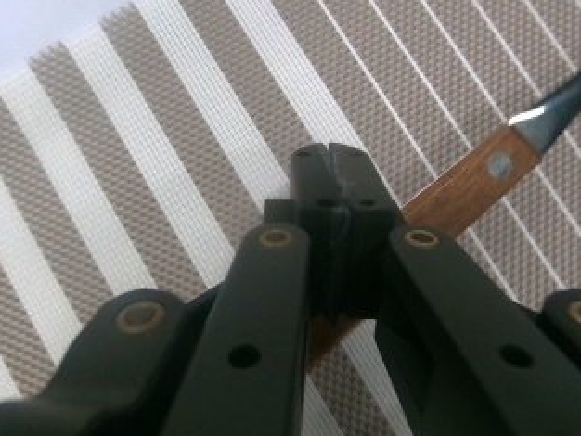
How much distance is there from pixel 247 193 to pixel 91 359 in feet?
0.21

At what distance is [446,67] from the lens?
0.378 ft

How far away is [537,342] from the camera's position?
55 millimetres

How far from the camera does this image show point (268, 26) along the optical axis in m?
0.12

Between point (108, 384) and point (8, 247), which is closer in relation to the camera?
point (108, 384)

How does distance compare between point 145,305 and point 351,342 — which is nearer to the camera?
point 145,305

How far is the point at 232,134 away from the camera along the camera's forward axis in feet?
0.38

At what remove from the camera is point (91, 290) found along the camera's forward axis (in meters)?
0.11

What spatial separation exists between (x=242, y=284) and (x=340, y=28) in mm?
87

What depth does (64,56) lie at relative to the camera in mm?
118

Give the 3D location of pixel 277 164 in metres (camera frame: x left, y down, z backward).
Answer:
(0.004, -0.015, -0.114)

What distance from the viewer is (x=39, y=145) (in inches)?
4.56

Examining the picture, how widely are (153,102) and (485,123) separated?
0.313ft

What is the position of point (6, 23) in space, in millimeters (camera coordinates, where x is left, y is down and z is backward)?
(83, -57, -119)

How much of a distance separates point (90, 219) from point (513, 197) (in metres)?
0.12

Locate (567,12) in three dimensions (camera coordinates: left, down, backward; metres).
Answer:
(-0.081, -0.060, -0.115)

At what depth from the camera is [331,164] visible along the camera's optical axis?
0.10 meters

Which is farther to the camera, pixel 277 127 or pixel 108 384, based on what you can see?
pixel 277 127

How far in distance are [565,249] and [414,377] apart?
0.225 ft

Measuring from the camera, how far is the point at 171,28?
119 mm

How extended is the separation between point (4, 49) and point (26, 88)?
13 mm
